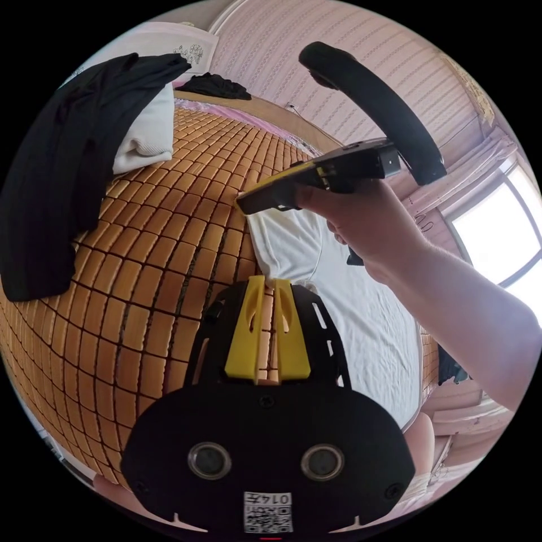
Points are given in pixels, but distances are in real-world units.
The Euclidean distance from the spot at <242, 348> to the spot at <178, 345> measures 0.099 meters.
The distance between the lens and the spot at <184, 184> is 0.196 meters.
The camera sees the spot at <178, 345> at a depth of 0.126 meters.
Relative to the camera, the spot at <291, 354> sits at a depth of 0.067 meters.
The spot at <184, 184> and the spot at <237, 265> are 0.154 meters apart.
